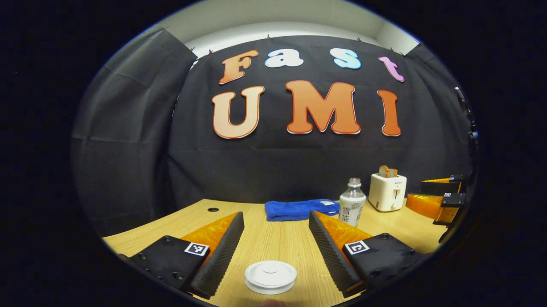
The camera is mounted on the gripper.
<question>camera to pixel <185, 91> longer than camera to the towel at <299, 209>? (yes/no)</question>
<answer>Yes</answer>
<question>Is pixel <192, 199> nearer than 520 mm to the camera or not? (yes/no)</question>
<answer>No</answer>
<question>What's the range from the camera to pixel <358, 212>? A rough figure will do. Use a full sentence.</question>
<answer>As far as I can tell, pixel <358, 212> is 230 mm from the camera.</answer>
<question>Please report the distance between the lens and pixel <222, 137>. A rough figure will do. Use a full sentence.</question>
<answer>As far as I can tell, pixel <222, 137> is 713 mm from the camera.</answer>
<question>Could you estimate how far pixel <257, 146> is from the camera? A rough figure will do. Use a full sentence.</question>
<answer>From where the picture was taken, pixel <257, 146> is about 685 mm away.</answer>
